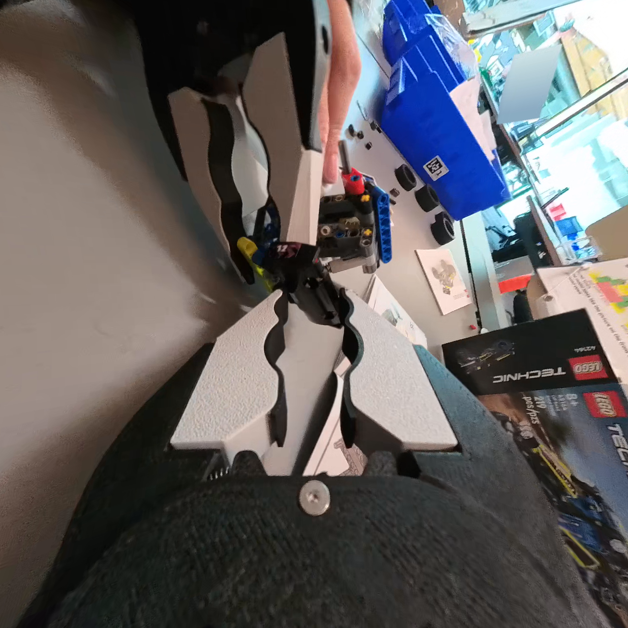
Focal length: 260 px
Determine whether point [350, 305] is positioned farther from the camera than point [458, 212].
no
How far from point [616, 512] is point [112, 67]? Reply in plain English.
The real-world distance between point [112, 67] and point [616, 512] is approximately 47.3 cm.
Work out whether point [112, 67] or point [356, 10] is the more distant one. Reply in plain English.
Of point [112, 67] and point [356, 10], the more distant from the viewpoint is point [356, 10].
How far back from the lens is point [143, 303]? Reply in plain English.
Measured from the camera, point [143, 303] is 14.0 cm away.
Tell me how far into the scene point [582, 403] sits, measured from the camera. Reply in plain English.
The camera sees point [582, 403] at a depth of 22.5 cm.
